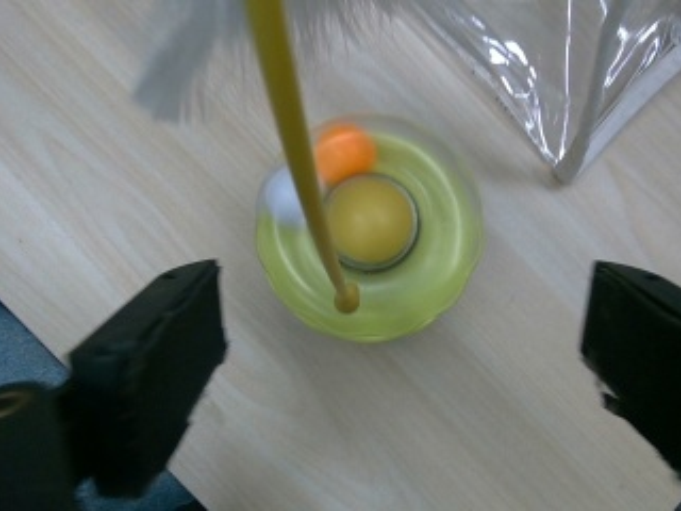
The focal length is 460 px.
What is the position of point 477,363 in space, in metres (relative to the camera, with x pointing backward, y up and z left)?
(-0.222, -0.052, -0.067)

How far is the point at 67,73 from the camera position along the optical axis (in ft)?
0.746

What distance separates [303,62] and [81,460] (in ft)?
0.680

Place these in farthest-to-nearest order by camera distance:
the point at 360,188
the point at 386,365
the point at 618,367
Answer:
1. the point at 386,365
2. the point at 360,188
3. the point at 618,367

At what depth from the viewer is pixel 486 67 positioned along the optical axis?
23.2 centimetres

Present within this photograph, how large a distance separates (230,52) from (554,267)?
19.3 cm

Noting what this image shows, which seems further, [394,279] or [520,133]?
[520,133]

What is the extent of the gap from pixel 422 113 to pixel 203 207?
0.117m

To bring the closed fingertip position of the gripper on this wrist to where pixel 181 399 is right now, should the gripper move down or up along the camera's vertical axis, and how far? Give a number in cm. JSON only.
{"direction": "down", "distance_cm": 1.7}

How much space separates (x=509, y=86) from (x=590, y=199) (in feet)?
0.233

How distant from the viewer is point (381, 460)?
0.715 ft

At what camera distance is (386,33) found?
0.763 feet

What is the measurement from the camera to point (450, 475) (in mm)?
219

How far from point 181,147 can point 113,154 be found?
0.032m

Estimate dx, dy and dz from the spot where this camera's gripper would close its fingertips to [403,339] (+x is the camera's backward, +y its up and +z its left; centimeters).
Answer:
(-11.0, -3.4, -1.6)

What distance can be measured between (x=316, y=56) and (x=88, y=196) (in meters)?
0.129

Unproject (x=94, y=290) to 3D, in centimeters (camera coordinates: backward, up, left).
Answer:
(-22.1, -1.6, 11.4)

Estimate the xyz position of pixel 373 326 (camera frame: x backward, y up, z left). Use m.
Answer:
(-0.178, -0.027, -0.013)

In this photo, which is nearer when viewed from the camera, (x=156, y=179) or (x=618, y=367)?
(x=618, y=367)

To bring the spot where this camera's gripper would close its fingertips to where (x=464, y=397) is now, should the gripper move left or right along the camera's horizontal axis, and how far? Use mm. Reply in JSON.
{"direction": "right", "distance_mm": 46}

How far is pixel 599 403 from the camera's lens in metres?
0.223

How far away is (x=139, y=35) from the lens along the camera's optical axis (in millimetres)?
229

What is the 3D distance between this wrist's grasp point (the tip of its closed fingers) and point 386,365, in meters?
0.119

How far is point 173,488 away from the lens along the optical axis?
0.747ft

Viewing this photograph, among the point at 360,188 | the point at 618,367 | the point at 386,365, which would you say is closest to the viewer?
the point at 618,367

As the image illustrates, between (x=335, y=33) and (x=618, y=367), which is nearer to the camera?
(x=618, y=367)

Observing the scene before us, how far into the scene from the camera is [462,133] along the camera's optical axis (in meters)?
0.230
